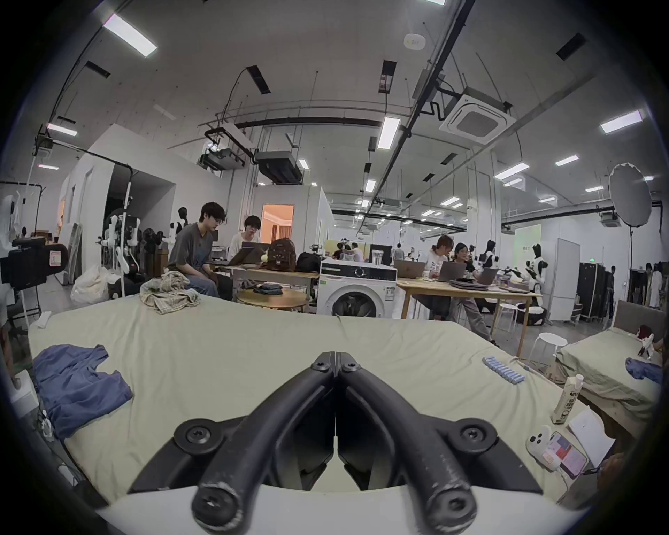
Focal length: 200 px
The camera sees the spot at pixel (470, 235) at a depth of 5.62 metres.
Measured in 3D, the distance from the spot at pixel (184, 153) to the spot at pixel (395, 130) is 6.28 metres.
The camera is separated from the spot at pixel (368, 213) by 8.10 metres.
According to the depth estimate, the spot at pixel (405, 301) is 1.50 metres from the camera.
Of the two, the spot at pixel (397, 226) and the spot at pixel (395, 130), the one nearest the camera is the spot at pixel (395, 130).
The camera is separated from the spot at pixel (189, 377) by 0.37 metres.
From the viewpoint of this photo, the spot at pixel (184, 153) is 4.51 metres away.
